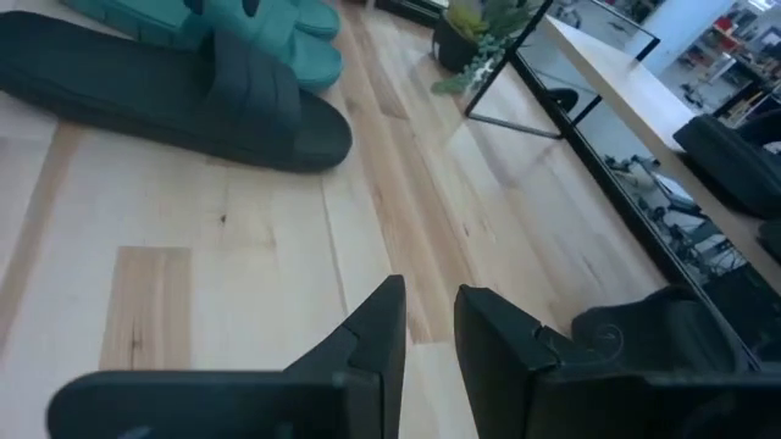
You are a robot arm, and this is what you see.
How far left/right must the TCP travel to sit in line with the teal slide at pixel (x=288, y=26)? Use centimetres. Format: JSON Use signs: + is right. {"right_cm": -10.6}
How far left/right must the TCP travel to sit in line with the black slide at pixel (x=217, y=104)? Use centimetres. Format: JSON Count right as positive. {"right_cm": -12.8}
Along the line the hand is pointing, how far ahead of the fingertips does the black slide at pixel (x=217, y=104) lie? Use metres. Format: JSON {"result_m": 0.179}
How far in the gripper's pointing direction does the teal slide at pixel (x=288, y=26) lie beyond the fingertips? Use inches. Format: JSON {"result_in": 12.1}
